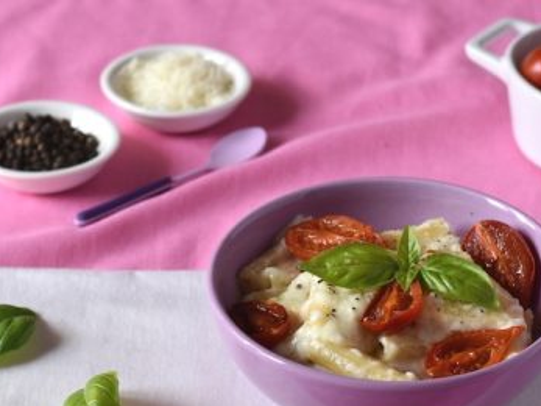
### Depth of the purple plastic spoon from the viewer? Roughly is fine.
93 centimeters

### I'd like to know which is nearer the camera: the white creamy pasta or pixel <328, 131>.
The white creamy pasta

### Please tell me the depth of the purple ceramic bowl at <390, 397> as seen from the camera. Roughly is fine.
67 centimeters

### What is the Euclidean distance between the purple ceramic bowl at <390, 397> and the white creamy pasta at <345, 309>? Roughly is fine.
5 centimeters

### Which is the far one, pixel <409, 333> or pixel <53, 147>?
Pixel <53, 147>

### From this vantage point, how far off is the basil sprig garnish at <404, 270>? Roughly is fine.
71 centimeters

